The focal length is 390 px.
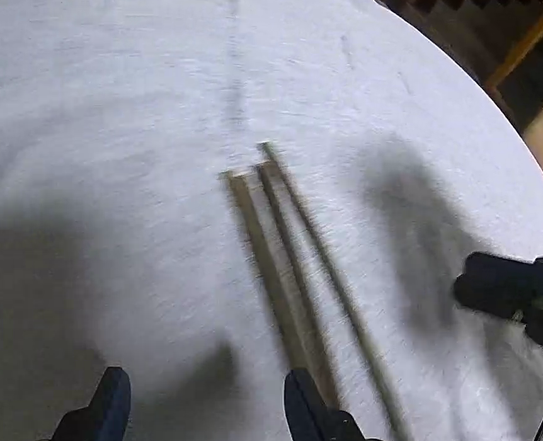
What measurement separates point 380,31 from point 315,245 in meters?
0.43

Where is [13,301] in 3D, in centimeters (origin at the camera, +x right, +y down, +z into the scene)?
(-12.6, 3.7, 15.6)

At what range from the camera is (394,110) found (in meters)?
0.39

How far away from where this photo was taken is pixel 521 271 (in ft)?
0.60

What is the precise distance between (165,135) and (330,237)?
0.422 feet

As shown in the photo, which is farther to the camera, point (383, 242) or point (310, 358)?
point (383, 242)

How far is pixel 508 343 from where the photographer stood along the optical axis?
28.2 cm

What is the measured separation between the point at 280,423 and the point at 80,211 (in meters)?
0.16

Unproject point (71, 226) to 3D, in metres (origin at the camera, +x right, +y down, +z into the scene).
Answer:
(-0.108, 0.001, 0.190)

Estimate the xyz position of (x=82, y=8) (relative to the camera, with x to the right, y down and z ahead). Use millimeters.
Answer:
(-172, -218, 307)

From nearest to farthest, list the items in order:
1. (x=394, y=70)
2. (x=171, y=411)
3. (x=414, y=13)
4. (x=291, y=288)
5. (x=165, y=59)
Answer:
1. (x=171, y=411)
2. (x=291, y=288)
3. (x=165, y=59)
4. (x=394, y=70)
5. (x=414, y=13)

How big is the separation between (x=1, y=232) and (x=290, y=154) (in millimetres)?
200

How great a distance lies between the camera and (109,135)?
232 mm

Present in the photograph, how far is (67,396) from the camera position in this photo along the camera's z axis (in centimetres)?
14.4

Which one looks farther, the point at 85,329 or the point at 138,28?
the point at 138,28

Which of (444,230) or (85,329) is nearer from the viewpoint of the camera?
(85,329)

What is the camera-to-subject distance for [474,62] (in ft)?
7.46

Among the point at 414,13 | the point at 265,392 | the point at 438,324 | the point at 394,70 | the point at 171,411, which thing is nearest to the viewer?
the point at 171,411

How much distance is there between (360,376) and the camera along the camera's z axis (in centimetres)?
20.9

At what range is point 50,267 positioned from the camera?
0.17m

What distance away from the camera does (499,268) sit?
0.642 feet

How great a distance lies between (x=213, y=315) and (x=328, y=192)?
129mm

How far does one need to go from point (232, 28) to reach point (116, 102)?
173 millimetres
